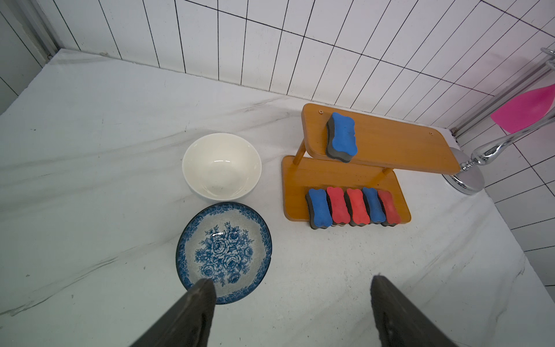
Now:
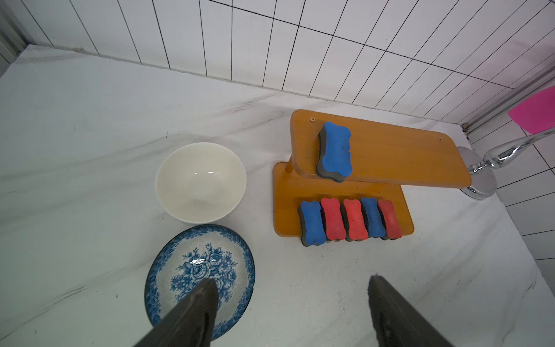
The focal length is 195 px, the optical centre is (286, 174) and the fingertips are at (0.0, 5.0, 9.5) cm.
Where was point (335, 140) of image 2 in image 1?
[342, 126]
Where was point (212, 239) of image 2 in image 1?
[231, 218]
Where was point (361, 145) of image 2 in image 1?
[364, 134]
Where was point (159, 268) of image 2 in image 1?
[187, 238]
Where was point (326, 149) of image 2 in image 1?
[335, 133]
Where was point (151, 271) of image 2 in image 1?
[181, 239]
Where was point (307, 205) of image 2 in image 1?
[314, 192]
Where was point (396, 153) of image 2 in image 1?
[393, 142]
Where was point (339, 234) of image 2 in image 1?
[344, 218]
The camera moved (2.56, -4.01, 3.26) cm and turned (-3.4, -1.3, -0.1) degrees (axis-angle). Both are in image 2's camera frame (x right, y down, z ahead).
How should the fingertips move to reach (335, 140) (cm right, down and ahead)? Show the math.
Match in image 1: (342, 126)
Lens distortion: small, but non-square pixels can throw off triangulation
Depth by eye ≈ 23.6 cm
Right of the camera ≈ 5.8 cm
Down from the camera ≈ -3.9 cm
From the fingertips = (right, down, depth) − fingertips = (5.8, -3.9, 23.6) − (0.0, 5.0, 9.5) = (5.8, -8.9, 14.1) cm
If I closed now, would that point be between the fingertips? no
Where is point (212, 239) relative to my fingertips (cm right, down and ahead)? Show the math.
Match in image 1: (231, 218)
Lens distortion: small
Without the rotation = (231, 218) rotated by (3.4, 1.3, 0.1) degrees = (236, 206)
Shift in y = 206 − 239 = -33 px
Pixels from centre = 206 − 174 = 32 px
Depth = (focal length × move down − pixels from centre × move ahead) / shift = (195 × (-4.01) − 32 × 3.26) / (-33) = (-781.95 − 104.32) / (-33) = -886.27 / (-33) = 26.9 cm
Right of the camera ≈ -10.3 cm
Down from the camera ≈ 8.4 cm
From the fingertips = (right, down, depth) − fingertips = (-10.3, 8.4, 26.9) − (0.0, 5.0, 9.5) = (-10.3, 3.4, 17.4) cm
If I closed now, would that point be between the fingertips? no
